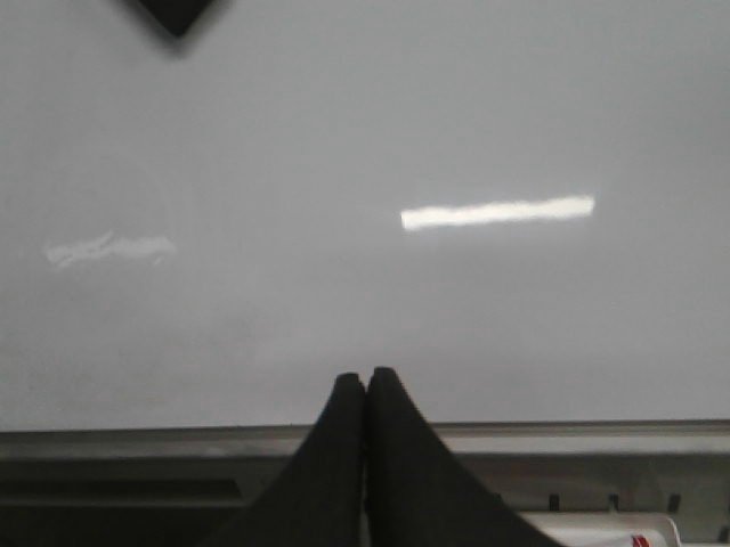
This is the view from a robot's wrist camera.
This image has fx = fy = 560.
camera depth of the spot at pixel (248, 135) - 0.334 meters
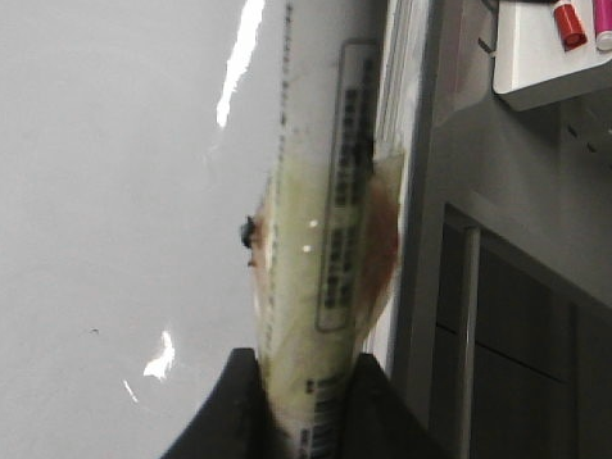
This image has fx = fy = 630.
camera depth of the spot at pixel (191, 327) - 0.263 meters
